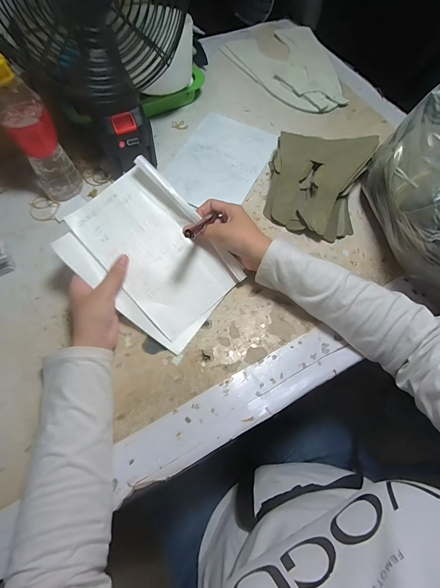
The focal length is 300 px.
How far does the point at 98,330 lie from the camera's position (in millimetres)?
334

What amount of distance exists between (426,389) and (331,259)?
0.204m

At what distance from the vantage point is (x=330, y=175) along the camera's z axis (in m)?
0.455

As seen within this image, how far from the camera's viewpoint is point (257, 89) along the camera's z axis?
602 millimetres

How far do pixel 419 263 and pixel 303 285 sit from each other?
14.2cm

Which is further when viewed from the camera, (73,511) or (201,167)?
(201,167)

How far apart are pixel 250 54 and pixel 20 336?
0.697m

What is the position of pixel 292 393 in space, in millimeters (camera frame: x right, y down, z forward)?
(87, 119, 363)

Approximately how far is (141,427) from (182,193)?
1.146 feet

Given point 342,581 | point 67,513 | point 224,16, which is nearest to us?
point 342,581

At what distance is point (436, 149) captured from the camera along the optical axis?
13.36 inches

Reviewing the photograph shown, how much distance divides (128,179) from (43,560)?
15.53 inches

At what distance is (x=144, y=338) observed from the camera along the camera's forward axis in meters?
0.388

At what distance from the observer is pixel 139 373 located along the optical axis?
1.215ft

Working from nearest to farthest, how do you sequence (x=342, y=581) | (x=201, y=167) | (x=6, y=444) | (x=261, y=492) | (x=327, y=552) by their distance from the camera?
(x=342, y=581) < (x=327, y=552) < (x=6, y=444) < (x=261, y=492) < (x=201, y=167)

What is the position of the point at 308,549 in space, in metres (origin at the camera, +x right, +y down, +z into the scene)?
(0.066, 0.190, 0.226)

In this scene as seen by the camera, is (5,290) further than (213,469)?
No

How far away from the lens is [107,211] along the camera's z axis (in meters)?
0.388

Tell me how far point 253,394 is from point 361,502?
14.8cm

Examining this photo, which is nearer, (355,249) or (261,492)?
(261,492)

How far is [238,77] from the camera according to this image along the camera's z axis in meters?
0.619

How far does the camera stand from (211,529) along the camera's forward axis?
432mm

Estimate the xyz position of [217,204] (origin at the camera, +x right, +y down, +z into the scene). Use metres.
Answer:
(-0.004, -0.121, 0.408)
